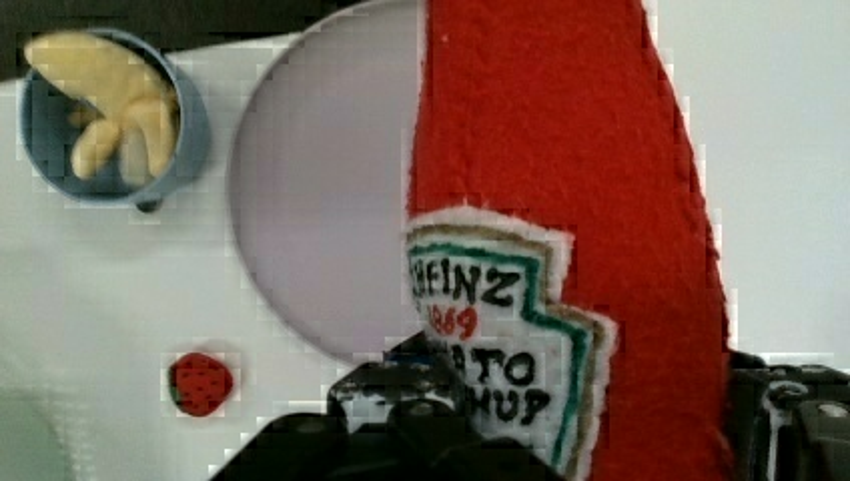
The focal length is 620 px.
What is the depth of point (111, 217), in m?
0.42
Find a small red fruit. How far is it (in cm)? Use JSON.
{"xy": [199, 375], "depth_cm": 43.0}
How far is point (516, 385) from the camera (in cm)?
12.5
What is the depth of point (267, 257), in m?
0.42
